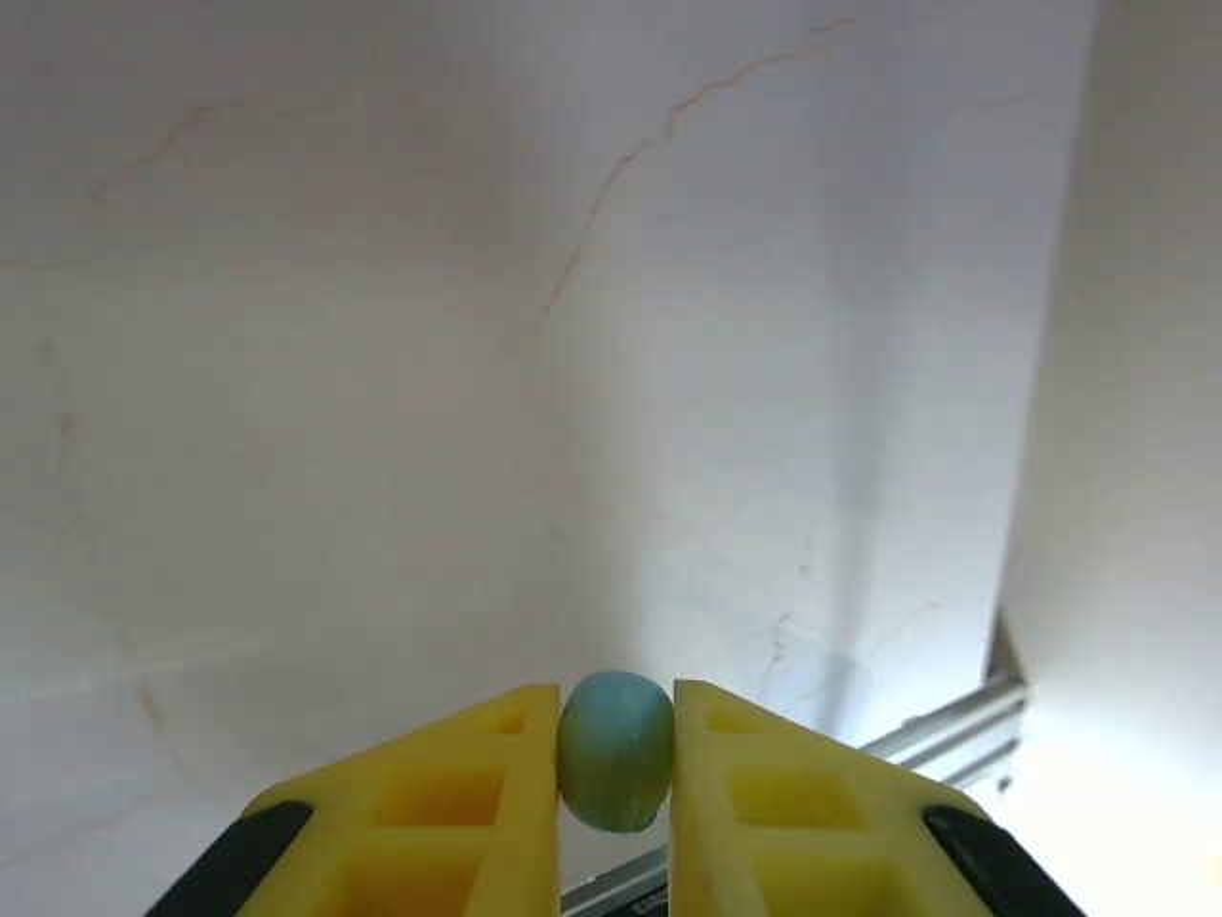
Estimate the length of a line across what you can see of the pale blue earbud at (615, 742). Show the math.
Actual size ≈ 1.7 cm
Edges: (615, 671), (615, 831)
Size in pixels = 831 - 671 = 160 px
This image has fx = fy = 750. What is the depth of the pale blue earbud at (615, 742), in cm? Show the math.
Depth = focal length * actual size / size in pixels = 750 * 1.7 / 160 = 8.0 cm
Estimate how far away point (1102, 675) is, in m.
0.465
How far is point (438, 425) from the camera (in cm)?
21.8
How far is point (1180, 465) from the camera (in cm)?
41.8
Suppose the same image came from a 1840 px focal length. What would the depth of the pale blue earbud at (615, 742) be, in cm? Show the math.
Depth = focal length * actual size / size in pixels = 1840 * 1.7 / 160 = 19.6 cm
